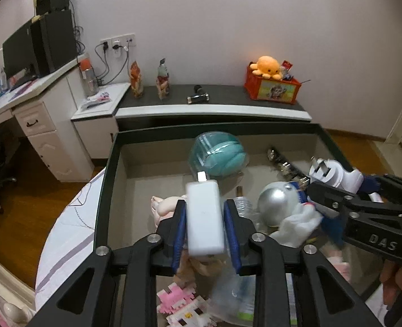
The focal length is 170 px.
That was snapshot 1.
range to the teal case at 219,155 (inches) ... 7.0
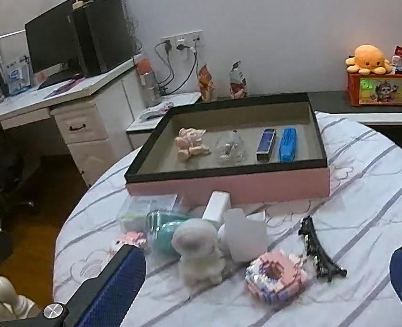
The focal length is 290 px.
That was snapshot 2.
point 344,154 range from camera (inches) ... 16.5
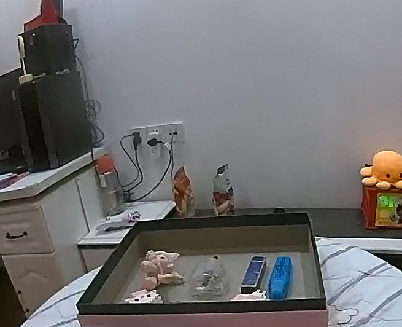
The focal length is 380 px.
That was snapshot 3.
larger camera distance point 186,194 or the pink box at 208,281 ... point 186,194
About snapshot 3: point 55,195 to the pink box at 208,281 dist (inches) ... 40.7
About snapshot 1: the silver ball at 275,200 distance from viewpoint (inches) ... 5.6
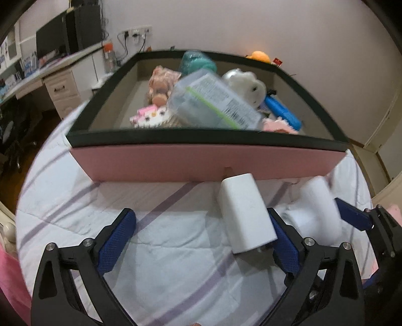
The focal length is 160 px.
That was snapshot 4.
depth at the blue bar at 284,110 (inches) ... 7.8
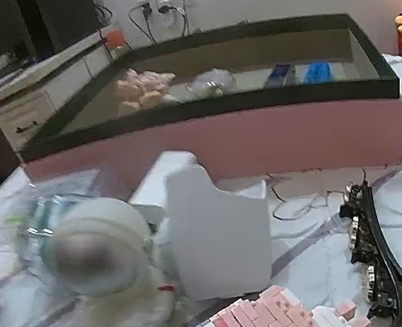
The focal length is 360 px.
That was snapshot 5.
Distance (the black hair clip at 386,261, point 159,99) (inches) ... 9.9
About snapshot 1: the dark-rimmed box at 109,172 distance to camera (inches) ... 5.9
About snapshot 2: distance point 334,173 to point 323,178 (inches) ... 2.4
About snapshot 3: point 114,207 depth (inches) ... 64.7
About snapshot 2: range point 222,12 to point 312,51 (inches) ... 19.9
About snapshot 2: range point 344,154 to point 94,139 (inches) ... 47.4
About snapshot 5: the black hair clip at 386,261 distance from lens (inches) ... 5.4
